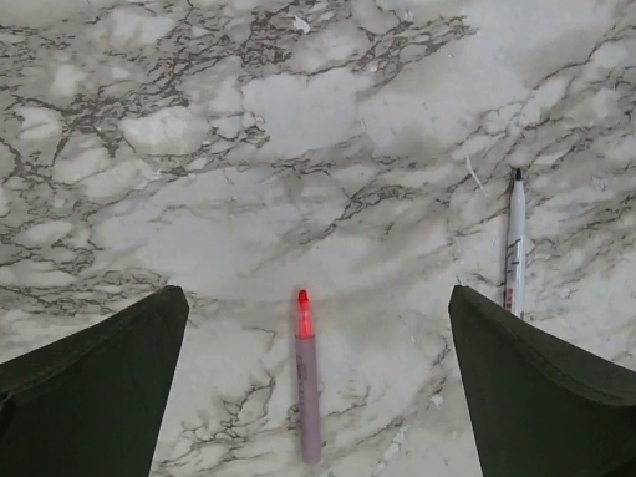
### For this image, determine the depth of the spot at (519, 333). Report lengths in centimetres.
~10.2 centimetres

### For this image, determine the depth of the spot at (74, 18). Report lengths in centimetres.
~22.3 centimetres

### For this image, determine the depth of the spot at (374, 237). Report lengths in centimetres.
~26.4 centimetres

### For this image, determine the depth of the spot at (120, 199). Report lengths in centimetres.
~24.1 centimetres

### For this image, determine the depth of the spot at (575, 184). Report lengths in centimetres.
~27.6 centimetres

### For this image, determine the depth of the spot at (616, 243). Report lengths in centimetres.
~28.8 centimetres

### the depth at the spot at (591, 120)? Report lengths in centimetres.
~27.0 centimetres

